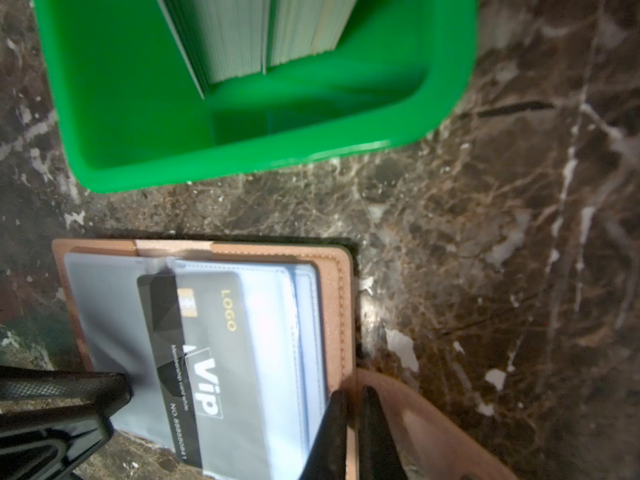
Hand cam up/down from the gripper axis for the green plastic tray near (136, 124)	up
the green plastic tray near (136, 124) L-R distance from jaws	left: 0.060 m
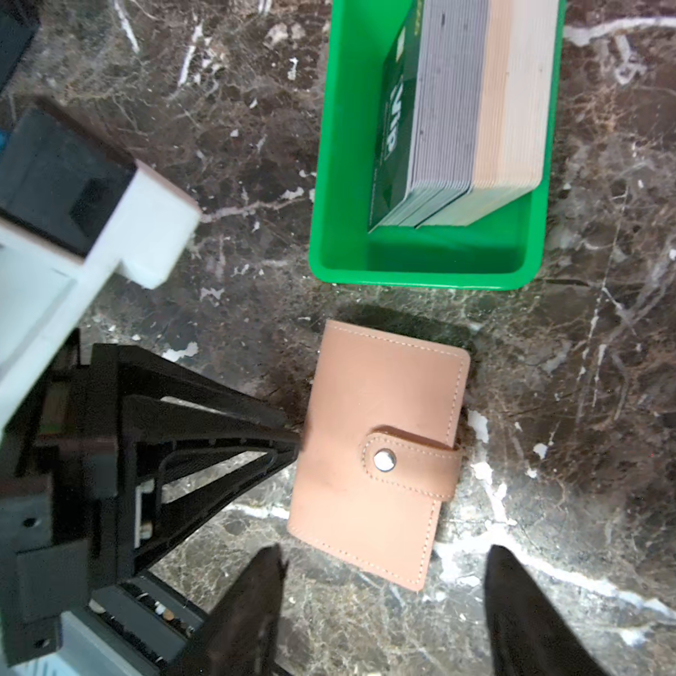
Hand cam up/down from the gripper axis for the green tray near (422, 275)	up
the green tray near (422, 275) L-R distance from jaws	right: 0.019 m
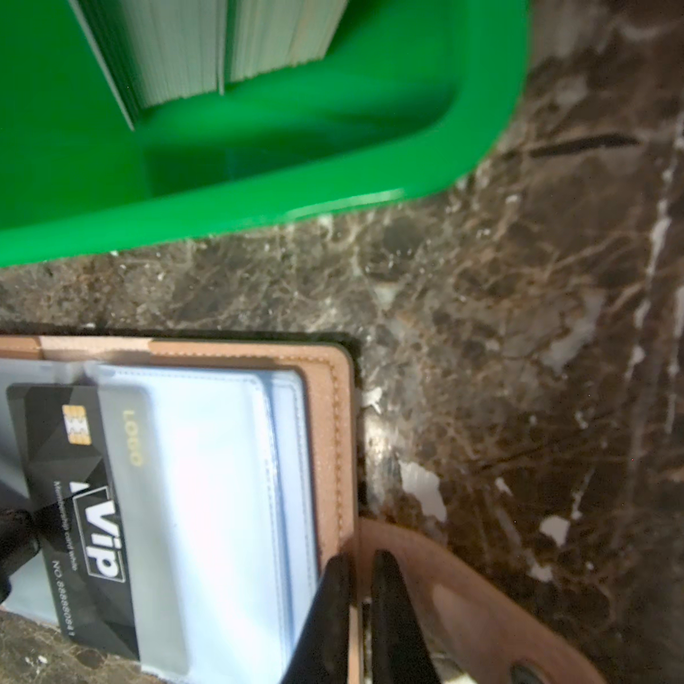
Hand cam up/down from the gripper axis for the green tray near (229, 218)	up
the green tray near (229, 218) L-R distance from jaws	left: 0.015 m
